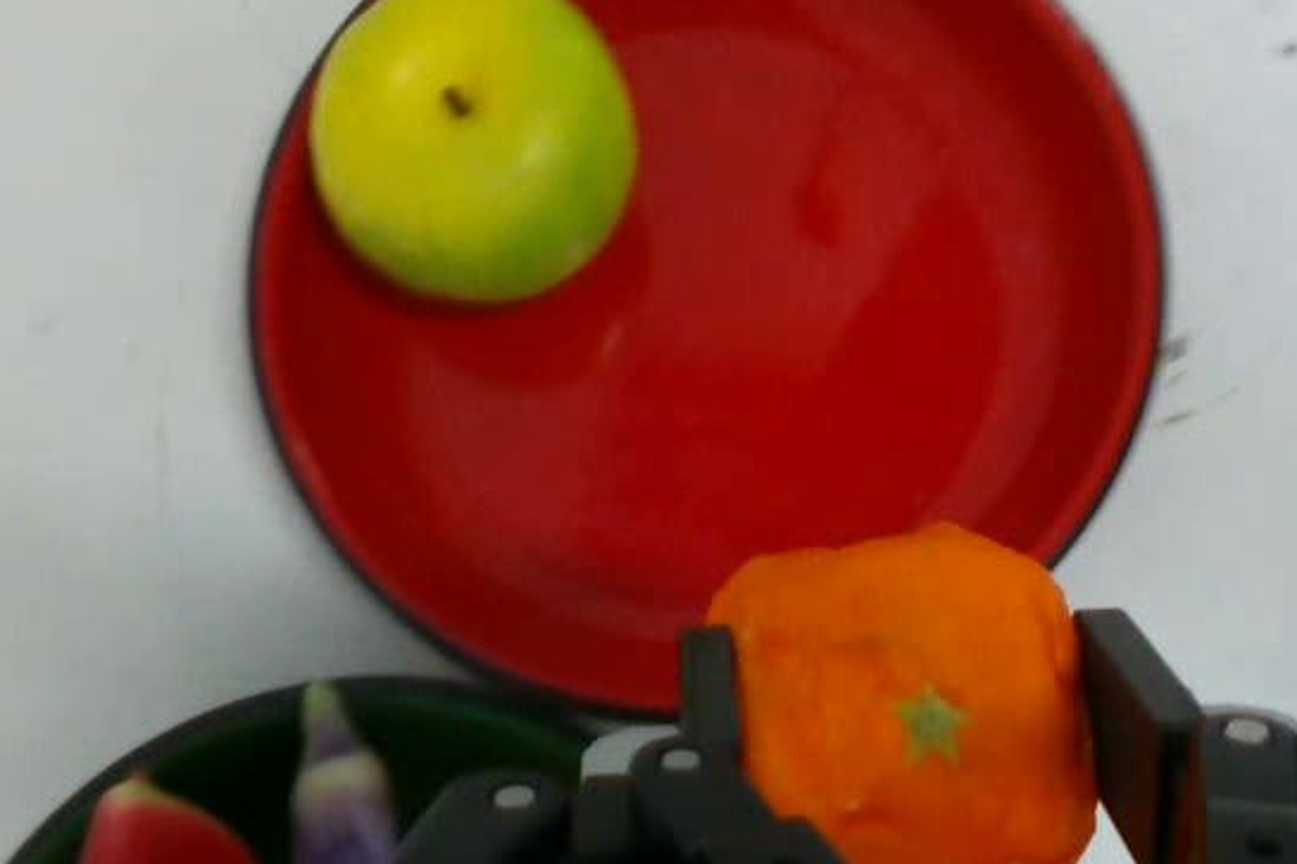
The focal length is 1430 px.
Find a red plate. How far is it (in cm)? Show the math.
Position in the image: (867, 315)
Edge pixels: (253, 333), (1155, 333)
Size in the image = 1155 - 253 = 902 px
Actual size ≈ 23.1 cm
Distance = focal length * actual size / size in the image = 1430 * 23.1 / 902 = 36.6 cm
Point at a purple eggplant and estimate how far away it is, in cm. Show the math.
Position in the image: (343, 796)
Edge pixels: (293, 824), (395, 826)
Size in the image = sqrt((395 - 293)^2 + (826 - 824)^2) = 102 px
Actual size ≈ 2.4 cm
Distance = focal length * actual size / size in the image = 1430 * 2.4 / 102 = 33.6 cm
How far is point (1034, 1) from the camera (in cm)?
38.3
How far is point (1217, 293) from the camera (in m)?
0.401
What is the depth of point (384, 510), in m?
0.380
